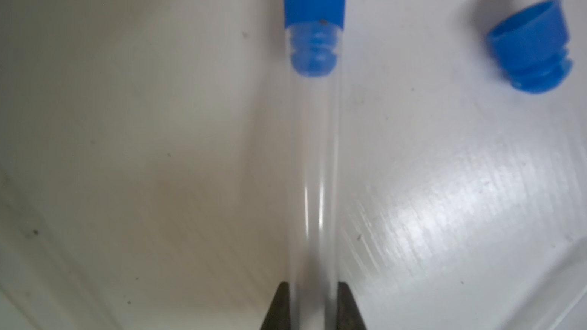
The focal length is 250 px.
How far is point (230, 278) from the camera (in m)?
0.100
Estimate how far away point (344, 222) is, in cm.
9.2
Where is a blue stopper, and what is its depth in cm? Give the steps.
Position in the image: (527, 41)
Edges: (519, 11), (556, 86)
Span in the image = √((556 - 519)² + (86 - 11)²) = 84 px
Actual span ≈ 2.1 cm
Distance from the camera = focal length × actual span / span in the image = 250 × 2.1 / 84 = 6.2 cm
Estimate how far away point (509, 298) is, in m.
0.095
